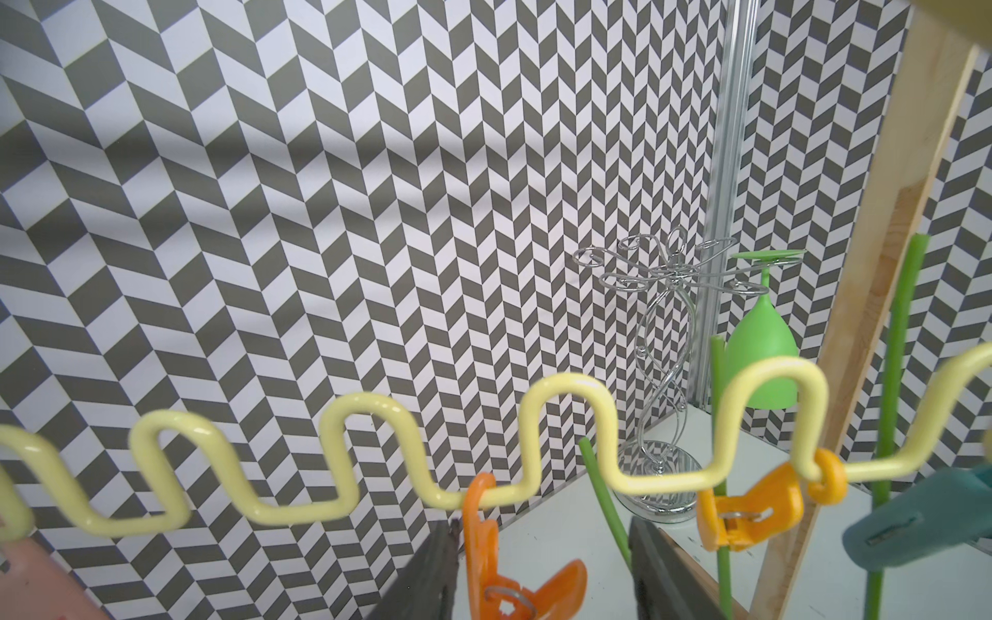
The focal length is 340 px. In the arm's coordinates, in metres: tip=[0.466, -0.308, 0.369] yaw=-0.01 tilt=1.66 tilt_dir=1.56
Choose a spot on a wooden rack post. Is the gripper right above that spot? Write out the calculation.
Wooden rack post: pixel (938, 55)
Spot straight below the gripper: (525, 528)
Offset right in the picture ≈ 0.215 m
Offset up in the picture ≈ 0.136 m
Picture right, in the arm's axes = (cos(yaw), sin(yaw)) = (cos(-0.01), sin(-0.01)) = (1.000, -0.010)
Picture up, in the arm's axes = (-sin(yaw), cos(yaw)) = (0.010, 1.000)
Move = offset right × picture right + offset up × picture up = 0.215 × (1.000, -0.010) + 0.136 × (0.010, 1.000) = (0.216, 0.134) m
Goal = tip + move = (0.466, -0.308) + (0.216, 0.134) = (0.682, -0.174) m
Distance to move = √(0.216² + 0.134²) = 0.254 m
Lined up (within 0.02 m)? 0.254 ≥ 0.02, so no
